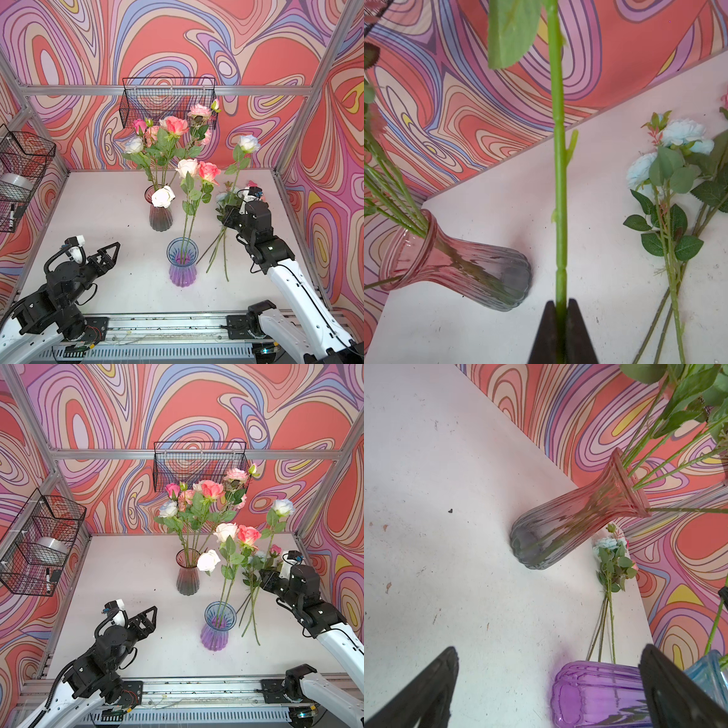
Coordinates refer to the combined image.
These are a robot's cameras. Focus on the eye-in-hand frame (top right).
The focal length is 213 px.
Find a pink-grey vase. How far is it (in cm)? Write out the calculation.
Pixel: (464, 267)
Edge pixels: (389, 247), (531, 272)
Size in pixels = √((531 − 389)² + (272 − 247)²) = 144 px
Physical size ≈ 22.1 cm
Depth = focal length × physical size / size in pixels = 213 × 22.1 / 144 = 32.7 cm
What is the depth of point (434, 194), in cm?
84.5
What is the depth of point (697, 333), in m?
0.251
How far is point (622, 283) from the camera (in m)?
0.319
